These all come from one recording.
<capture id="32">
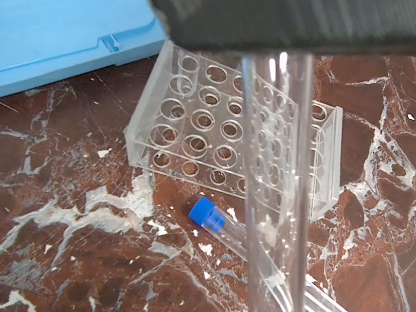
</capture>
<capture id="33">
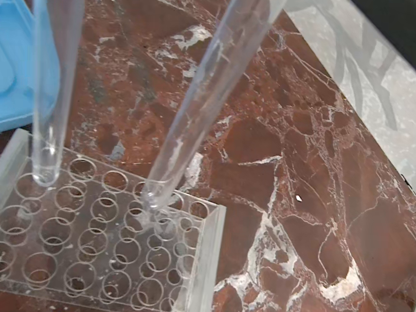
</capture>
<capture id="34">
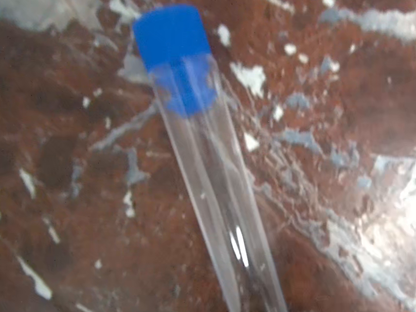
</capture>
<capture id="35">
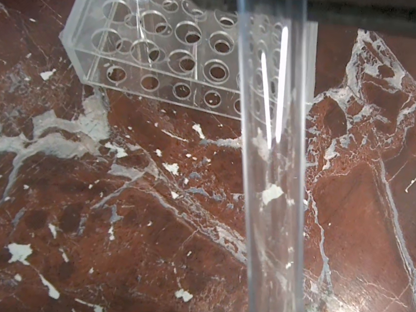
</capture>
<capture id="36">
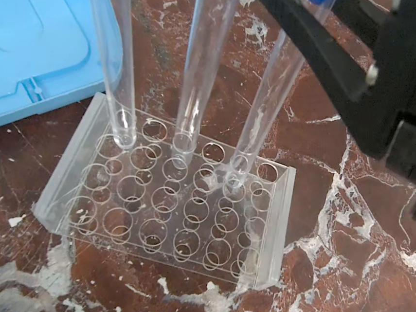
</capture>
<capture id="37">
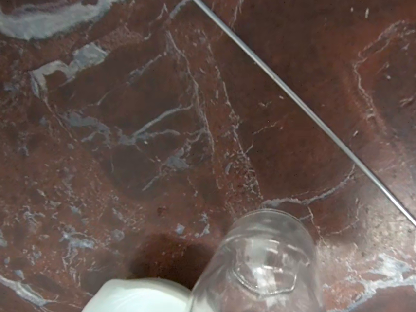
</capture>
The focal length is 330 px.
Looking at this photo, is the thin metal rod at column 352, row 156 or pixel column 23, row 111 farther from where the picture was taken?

Probably pixel column 23, row 111.

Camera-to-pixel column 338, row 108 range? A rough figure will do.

The camera is 0.13 metres from pixel column 338, row 108.

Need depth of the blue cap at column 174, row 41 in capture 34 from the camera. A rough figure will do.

The blue cap at column 174, row 41 in capture 34 sits about 0.08 metres away.

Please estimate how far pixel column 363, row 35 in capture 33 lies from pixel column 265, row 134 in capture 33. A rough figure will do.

Somewhere around 0.27 metres.

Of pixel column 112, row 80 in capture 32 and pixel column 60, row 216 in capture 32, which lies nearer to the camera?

It's pixel column 60, row 216 in capture 32.

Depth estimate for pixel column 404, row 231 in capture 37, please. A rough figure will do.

Approximately 0.13 metres.

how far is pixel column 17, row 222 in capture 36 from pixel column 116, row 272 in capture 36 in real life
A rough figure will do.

Best guess: 0.06 metres.

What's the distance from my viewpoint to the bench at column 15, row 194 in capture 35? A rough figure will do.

The depth is 0.19 metres.

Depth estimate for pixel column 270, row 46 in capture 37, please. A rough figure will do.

The depth is 0.13 metres.

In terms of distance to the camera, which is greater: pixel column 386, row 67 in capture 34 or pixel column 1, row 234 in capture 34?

I'd go with pixel column 1, row 234 in capture 34.

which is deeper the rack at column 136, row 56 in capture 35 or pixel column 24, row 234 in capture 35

Farther: the rack at column 136, row 56 in capture 35

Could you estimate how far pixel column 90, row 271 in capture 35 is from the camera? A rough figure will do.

It's roughly 0.18 metres from the lens.

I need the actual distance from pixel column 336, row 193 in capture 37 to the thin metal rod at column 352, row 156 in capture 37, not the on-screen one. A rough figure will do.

Best guess: 0.02 metres.

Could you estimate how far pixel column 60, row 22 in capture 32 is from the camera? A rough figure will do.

Maybe 0.27 metres.

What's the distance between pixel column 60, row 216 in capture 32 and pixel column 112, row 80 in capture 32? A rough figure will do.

0.10 metres or so.

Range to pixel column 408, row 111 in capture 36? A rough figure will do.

It's 0.08 metres away.

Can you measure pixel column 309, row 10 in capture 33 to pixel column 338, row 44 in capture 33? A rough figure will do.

I get 0.07 metres.

